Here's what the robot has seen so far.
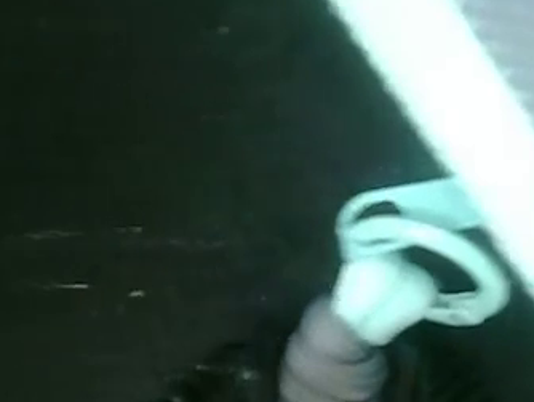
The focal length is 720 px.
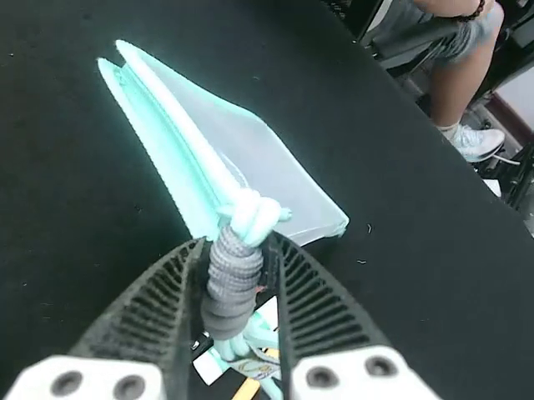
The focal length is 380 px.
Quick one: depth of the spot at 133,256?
292 millimeters
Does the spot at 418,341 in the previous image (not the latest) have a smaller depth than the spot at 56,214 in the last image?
Yep
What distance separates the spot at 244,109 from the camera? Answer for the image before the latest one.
103 millimeters
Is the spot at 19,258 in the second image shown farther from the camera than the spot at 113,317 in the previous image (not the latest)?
Yep
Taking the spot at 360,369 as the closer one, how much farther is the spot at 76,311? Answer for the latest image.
191 millimeters
